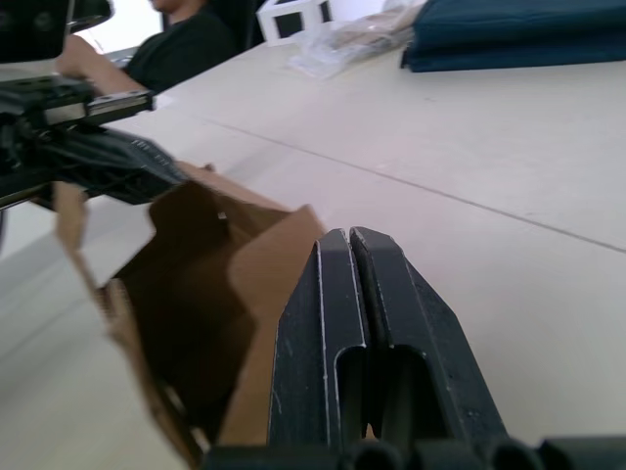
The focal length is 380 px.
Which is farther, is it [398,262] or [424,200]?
[424,200]

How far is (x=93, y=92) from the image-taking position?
184mm

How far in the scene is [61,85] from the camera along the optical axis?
0.17 metres

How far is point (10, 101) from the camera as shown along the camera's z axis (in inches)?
6.43

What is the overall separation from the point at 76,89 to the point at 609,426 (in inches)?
10.20

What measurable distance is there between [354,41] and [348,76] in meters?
0.07

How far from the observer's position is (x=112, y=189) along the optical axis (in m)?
0.17

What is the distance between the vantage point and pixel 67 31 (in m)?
0.18

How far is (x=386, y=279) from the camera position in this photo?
69mm

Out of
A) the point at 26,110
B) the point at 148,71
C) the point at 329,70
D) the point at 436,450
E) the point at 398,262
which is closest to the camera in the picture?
the point at 436,450

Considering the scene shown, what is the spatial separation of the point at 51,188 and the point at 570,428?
242mm

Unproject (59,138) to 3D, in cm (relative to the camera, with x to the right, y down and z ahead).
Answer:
(-11.4, -4.2, 16.9)

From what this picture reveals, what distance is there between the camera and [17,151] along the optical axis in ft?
0.56

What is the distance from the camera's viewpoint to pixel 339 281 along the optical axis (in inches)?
2.74

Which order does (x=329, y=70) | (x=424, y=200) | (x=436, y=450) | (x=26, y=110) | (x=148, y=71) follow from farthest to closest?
(x=148, y=71) > (x=329, y=70) > (x=424, y=200) > (x=26, y=110) > (x=436, y=450)

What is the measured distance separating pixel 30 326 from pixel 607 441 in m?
0.33

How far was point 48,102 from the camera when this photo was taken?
165 millimetres

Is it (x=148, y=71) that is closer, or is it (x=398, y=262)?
(x=398, y=262)

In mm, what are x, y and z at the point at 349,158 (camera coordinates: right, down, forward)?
(32, -66, 343)

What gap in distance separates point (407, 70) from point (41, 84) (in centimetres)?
39.2

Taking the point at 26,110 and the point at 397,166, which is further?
the point at 397,166

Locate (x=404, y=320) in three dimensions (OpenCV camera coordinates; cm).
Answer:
(1.5, 1.4, 6.2)

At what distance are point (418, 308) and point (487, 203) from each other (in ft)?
0.70
